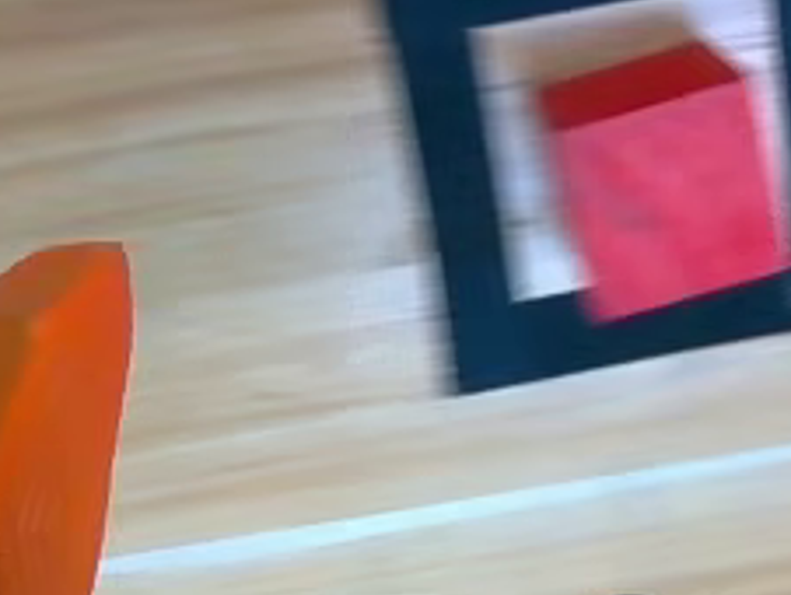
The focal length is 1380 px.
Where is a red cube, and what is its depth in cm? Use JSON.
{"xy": [656, 134], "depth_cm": 25.7}
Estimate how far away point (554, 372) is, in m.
0.32
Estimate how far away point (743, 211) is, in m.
0.26
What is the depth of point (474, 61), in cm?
29.3
